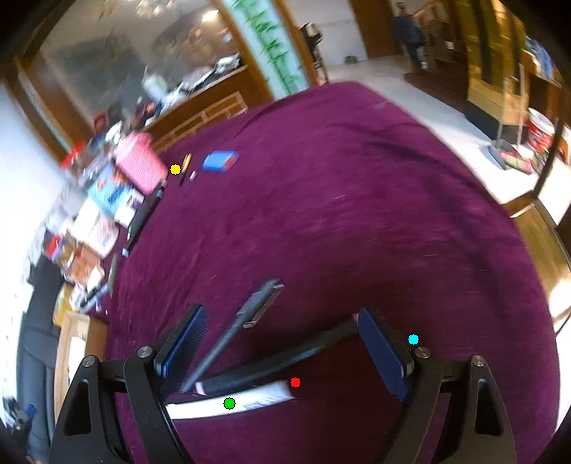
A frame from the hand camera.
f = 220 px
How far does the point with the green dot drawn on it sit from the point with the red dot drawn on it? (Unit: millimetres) 56mm
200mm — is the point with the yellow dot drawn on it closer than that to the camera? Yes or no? No
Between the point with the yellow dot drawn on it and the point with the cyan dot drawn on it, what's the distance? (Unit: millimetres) 547mm
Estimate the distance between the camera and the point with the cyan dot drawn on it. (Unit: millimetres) 125mm
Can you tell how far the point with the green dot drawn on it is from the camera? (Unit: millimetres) 134mm
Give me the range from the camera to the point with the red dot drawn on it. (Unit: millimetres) 140mm
